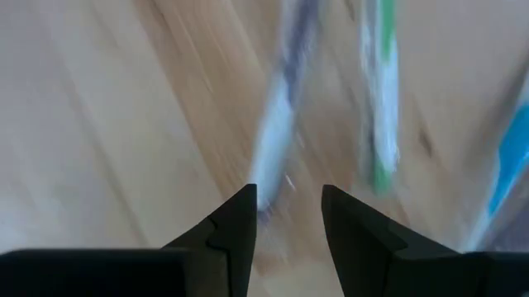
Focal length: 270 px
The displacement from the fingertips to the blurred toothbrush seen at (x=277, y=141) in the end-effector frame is 5 millimetres left, 14 millimetres up and 25 millimetres forward.
